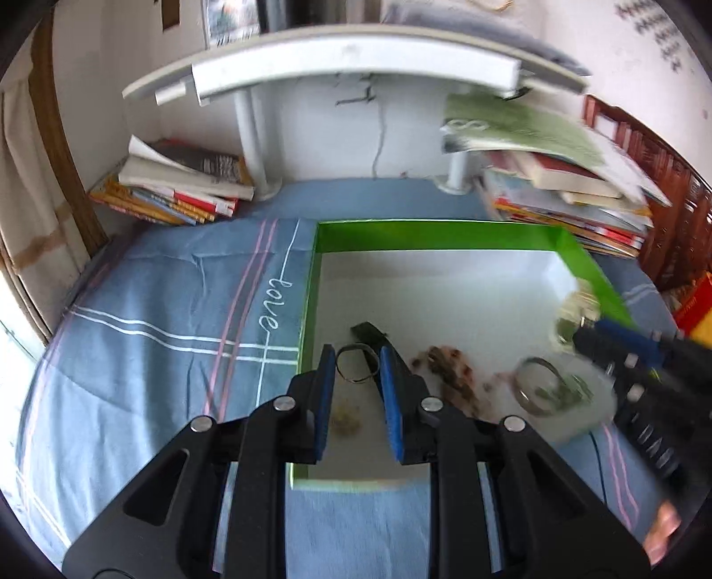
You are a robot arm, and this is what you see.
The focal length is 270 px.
further back: point column 285, row 313 or point column 256, row 150 = point column 256, row 150
point column 223, row 212 distance to camera = 377 mm
point column 180, row 247 depth from viewpoint = 341 mm
point column 564, row 335 z distance from camera = 199 mm
estimated depth of point column 447, row 503 = 42 mm
sensor-to-point column 349, row 343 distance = 233 mm
spatial distance point column 285, row 313 to point column 180, row 247 = 219 mm
est. distance point column 564, row 335 to point column 223, row 212 = 466 mm
